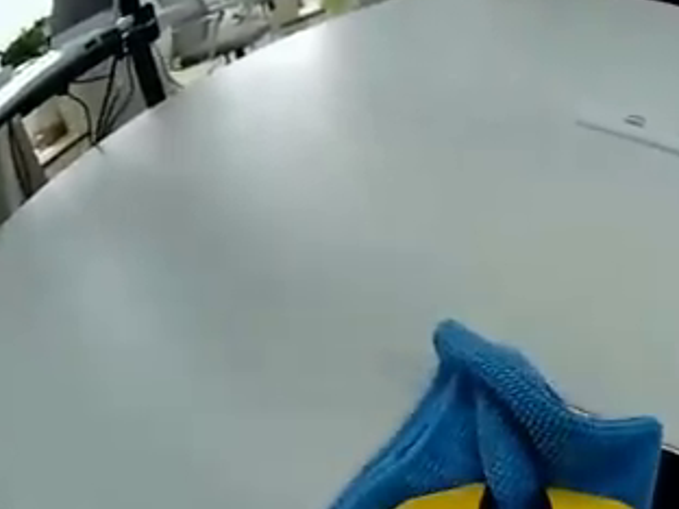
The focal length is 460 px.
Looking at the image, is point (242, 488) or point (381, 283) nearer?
point (242, 488)

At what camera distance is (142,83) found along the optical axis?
668mm

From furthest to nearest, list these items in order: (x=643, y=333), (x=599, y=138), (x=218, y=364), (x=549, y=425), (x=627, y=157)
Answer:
(x=599, y=138) > (x=627, y=157) > (x=218, y=364) > (x=643, y=333) > (x=549, y=425)

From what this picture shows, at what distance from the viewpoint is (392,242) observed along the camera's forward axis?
8.66 inches

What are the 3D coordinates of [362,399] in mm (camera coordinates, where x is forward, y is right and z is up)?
(161, 7, -52)

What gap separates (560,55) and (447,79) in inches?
5.02

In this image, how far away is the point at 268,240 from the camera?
24.6 centimetres

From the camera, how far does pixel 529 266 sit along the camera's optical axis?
18.7 centimetres

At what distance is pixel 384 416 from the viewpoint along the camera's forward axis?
0.153 m

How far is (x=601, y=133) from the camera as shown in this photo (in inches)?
10.16

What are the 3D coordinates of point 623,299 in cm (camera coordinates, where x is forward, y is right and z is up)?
(16.0, 11.5, -1.8)

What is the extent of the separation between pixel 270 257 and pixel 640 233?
185 millimetres

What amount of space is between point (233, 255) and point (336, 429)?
12.1 centimetres

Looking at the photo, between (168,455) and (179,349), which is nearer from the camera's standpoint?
(168,455)

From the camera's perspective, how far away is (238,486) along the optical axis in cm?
14.7

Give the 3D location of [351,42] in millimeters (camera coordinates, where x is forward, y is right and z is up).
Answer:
(515, -1, 254)

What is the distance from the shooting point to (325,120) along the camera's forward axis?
0.346 m

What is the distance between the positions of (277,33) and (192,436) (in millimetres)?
3952

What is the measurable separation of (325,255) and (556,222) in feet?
0.374

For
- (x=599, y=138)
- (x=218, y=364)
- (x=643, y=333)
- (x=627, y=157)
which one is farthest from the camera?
(x=599, y=138)

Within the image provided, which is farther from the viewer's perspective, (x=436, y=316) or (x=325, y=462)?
(x=436, y=316)

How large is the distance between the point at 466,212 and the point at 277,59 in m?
0.394

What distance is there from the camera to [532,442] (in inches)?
4.00
